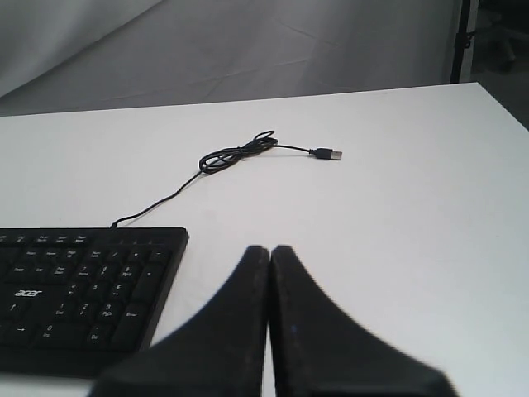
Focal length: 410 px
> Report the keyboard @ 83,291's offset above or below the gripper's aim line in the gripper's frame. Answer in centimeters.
down by 12.1 centimeters
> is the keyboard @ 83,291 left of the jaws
yes
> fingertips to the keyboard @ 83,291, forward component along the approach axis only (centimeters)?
approx. 17.5 centimeters
